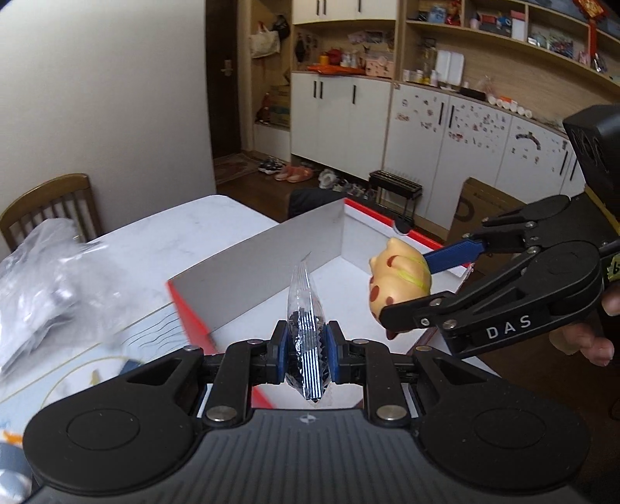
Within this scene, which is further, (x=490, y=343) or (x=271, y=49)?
(x=271, y=49)

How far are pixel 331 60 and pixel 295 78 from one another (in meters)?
0.358

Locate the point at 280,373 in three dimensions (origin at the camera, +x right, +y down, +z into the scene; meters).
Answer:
(-0.010, 0.043, 0.103)

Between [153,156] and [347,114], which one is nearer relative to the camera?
[153,156]

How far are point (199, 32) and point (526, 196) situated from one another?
189.2 centimetres

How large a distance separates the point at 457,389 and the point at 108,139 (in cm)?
127.9

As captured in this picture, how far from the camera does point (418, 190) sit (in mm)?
1761

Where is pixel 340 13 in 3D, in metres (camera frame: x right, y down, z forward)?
(0.245, -1.828, 1.574)

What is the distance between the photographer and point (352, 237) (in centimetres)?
44.6

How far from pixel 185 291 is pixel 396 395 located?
276 mm

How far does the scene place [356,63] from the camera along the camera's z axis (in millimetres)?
2001

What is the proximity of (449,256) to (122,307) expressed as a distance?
43.3 centimetres

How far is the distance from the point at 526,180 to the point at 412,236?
1516 millimetres

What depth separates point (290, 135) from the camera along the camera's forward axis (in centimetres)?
254.3

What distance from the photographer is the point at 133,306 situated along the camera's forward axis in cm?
37.9

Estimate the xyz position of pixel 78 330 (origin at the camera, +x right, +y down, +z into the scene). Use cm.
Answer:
(-33.8, 10.3, 32.2)

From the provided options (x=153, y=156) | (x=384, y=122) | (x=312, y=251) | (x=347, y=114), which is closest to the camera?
(x=312, y=251)

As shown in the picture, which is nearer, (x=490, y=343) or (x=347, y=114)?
(x=490, y=343)

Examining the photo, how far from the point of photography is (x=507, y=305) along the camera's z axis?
9.9 cm

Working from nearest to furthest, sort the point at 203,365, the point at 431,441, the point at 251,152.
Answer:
the point at 431,441
the point at 203,365
the point at 251,152

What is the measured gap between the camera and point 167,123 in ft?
3.437

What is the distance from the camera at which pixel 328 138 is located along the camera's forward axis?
223.5 cm

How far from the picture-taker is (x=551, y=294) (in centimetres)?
8.4
